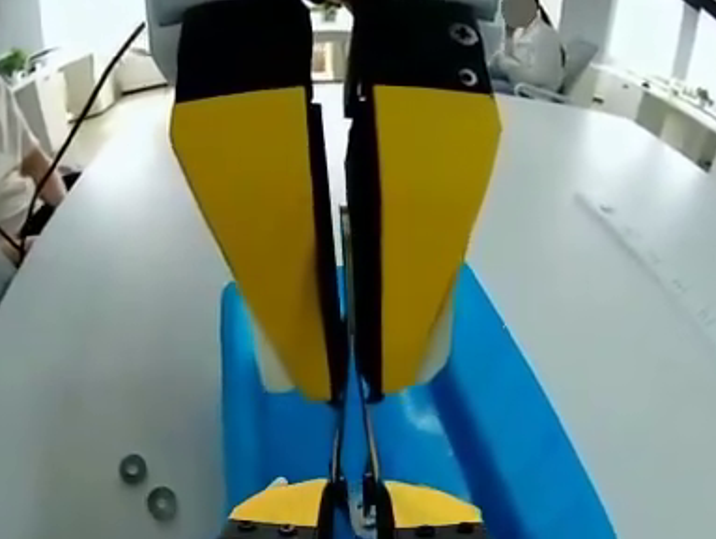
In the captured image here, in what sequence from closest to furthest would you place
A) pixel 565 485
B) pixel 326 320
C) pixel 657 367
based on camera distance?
pixel 326 320
pixel 565 485
pixel 657 367

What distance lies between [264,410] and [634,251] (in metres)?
0.360

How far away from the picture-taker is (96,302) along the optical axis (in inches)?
9.24

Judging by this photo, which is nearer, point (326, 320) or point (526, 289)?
point (326, 320)

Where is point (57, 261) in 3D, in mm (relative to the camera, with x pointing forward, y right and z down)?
(270, -260, -14)

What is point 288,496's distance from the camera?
0.086 meters

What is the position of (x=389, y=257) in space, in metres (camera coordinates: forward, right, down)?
(0.057, 0.005, -0.002)

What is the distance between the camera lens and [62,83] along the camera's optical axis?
247.5 cm

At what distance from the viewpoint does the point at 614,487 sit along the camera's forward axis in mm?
149

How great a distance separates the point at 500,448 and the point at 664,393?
14.3 cm

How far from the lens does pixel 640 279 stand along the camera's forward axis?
286mm

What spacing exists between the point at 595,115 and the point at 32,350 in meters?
1.081

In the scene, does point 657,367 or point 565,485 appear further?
point 657,367

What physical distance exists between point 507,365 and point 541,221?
0.231 meters

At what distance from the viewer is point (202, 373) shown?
0.198 m

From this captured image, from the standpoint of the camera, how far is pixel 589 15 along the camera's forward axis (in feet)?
9.377

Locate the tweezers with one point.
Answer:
(371, 450)

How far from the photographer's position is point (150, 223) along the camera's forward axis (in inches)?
12.31
